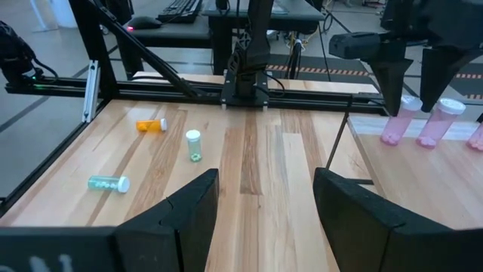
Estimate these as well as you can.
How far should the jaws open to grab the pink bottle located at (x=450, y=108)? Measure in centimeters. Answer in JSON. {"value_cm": 2.5}
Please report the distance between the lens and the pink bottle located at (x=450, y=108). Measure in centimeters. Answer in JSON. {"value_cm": 27.7}
